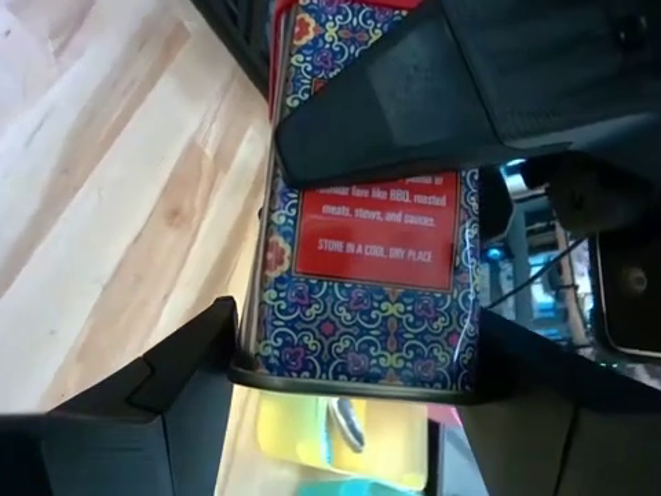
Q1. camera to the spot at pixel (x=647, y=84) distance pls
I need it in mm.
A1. 73mm

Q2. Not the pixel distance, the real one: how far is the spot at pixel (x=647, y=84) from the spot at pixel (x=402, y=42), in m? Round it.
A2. 0.04m

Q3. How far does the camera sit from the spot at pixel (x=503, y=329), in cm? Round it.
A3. 9cm

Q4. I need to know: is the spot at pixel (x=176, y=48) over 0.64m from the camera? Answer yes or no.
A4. no

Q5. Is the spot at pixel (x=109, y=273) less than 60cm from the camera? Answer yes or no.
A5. yes

